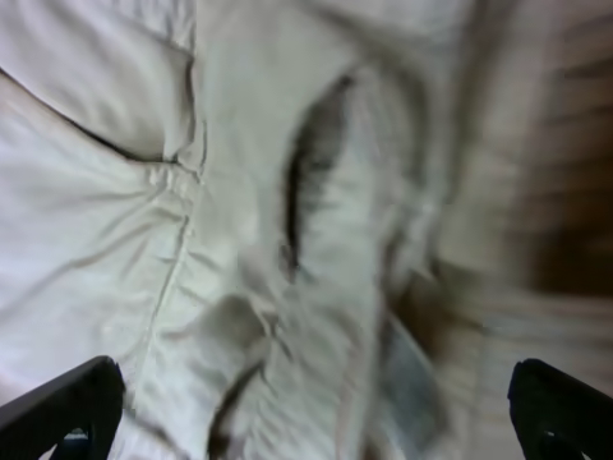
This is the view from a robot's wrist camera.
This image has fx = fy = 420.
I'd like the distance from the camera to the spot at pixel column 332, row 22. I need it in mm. 111mm
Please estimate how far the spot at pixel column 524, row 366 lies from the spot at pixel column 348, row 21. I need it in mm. 95mm
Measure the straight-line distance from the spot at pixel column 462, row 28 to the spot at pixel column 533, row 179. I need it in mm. 40mm
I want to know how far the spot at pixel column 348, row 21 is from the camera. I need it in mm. 109mm
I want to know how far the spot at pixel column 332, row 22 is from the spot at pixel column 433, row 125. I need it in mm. 39mm
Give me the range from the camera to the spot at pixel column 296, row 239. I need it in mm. 142mm
